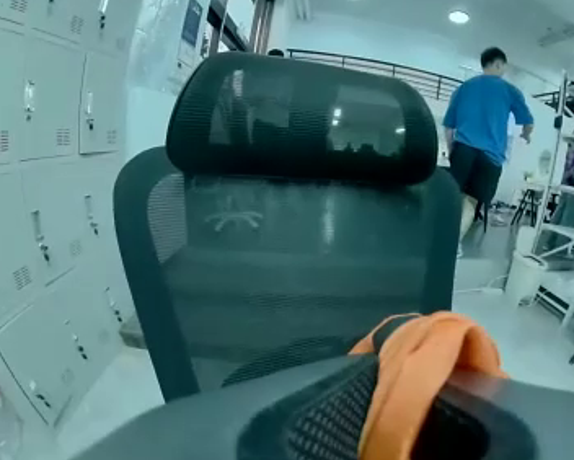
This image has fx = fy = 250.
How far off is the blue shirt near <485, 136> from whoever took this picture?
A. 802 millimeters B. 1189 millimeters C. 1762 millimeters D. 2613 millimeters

B

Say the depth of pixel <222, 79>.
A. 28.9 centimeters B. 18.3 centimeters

A

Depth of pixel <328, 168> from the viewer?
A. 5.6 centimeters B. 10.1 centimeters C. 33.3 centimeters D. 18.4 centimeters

C

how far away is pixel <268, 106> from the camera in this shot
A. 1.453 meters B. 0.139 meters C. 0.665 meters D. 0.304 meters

D

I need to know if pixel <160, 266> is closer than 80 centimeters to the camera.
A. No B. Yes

B

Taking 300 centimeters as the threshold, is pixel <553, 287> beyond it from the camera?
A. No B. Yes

A

